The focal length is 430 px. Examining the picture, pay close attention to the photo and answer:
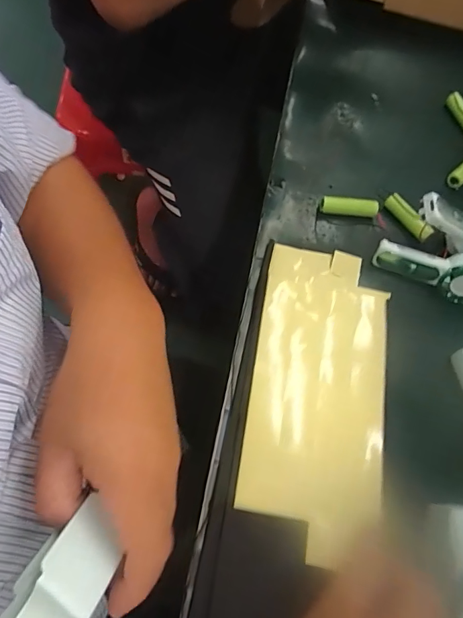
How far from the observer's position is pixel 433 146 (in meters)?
0.431

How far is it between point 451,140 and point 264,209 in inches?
8.21

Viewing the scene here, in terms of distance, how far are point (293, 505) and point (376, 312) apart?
6.39 inches

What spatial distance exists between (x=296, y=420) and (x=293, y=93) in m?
0.321

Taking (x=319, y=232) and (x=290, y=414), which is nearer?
(x=290, y=414)

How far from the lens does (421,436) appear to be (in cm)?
35.2

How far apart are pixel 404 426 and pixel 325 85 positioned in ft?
1.091

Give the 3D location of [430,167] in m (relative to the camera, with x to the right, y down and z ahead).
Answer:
(0.194, -0.138, 0.421)

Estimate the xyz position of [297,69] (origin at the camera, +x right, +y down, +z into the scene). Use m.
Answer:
(0.067, -0.244, 0.440)

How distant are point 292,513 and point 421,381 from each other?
0.524 feet

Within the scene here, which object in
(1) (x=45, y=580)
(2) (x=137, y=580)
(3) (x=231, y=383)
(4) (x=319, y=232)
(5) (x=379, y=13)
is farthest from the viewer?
(5) (x=379, y=13)

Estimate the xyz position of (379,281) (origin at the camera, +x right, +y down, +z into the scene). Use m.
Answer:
(0.127, -0.023, 0.369)

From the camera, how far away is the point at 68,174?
32.3 centimetres

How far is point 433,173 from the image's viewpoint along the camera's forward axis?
418 mm

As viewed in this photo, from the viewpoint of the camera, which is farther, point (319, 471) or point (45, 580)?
point (319, 471)

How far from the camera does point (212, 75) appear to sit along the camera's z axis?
560mm

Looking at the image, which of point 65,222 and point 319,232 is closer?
point 65,222

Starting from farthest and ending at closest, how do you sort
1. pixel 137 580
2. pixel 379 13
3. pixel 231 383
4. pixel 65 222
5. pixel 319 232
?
pixel 379 13 > pixel 319 232 > pixel 231 383 > pixel 65 222 > pixel 137 580

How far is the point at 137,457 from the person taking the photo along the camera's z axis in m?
0.207

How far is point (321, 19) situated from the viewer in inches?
19.32

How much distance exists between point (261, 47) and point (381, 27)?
0.145 meters

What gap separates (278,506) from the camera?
293 millimetres

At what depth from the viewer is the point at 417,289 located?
1.206ft
